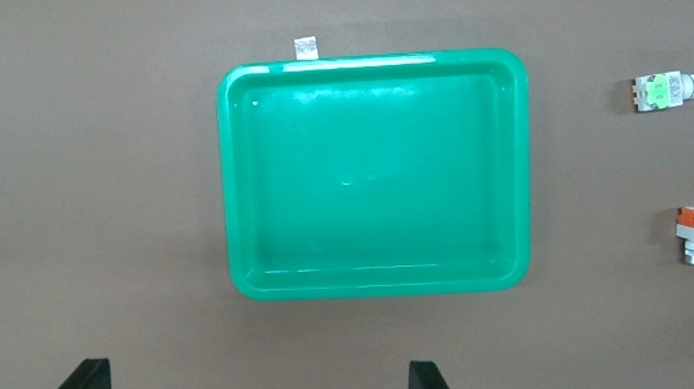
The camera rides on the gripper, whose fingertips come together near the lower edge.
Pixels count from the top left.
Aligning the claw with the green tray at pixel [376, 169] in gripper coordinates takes 105 millimetres right and 39 millimetres up.
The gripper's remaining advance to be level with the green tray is 417 millimetres.
